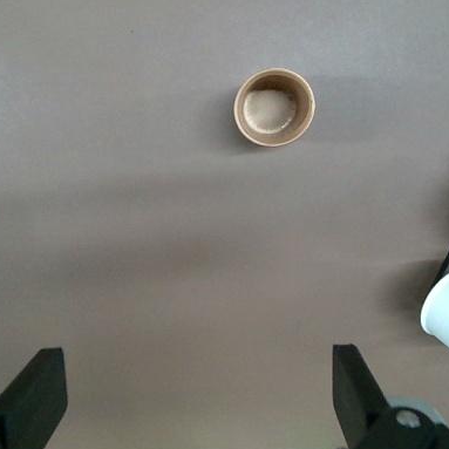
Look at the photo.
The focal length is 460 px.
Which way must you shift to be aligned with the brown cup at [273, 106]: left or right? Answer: For alignment with the brown cup at [273, 106], the direction of travel is right.
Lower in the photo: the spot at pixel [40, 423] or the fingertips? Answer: In the photo, the spot at pixel [40, 423] appears lower than the fingertips.
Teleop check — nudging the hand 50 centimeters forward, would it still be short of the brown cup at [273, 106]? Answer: No.
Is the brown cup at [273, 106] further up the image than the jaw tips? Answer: Yes.
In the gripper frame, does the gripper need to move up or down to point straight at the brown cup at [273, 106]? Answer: In the gripper's frame, pointing straight at the brown cup at [273, 106] requires the gripper to move up.
